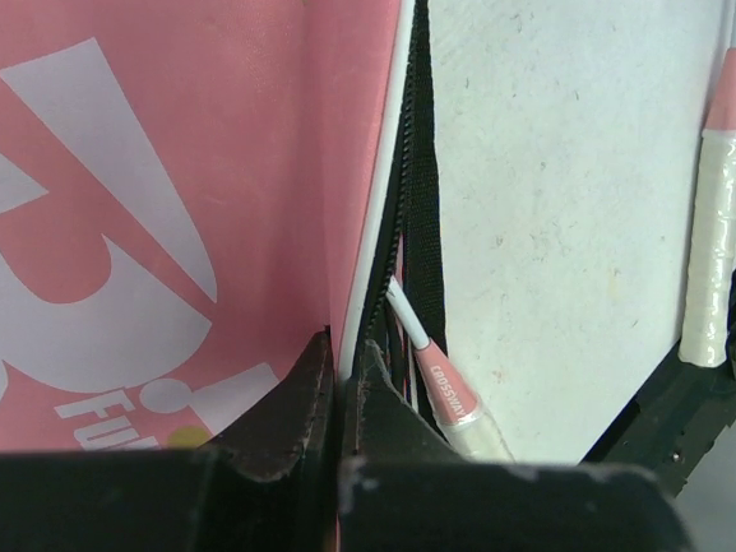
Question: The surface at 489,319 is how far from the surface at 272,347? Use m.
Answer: 0.123 m

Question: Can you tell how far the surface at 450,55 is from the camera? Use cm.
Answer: I'd estimate 22.8 cm.

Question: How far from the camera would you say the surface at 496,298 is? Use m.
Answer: I'd say 0.284 m.

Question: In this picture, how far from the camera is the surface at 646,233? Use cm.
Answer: Close to 33.9 cm.

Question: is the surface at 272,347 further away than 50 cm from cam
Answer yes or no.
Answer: no

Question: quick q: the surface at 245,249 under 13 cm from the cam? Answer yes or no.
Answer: no

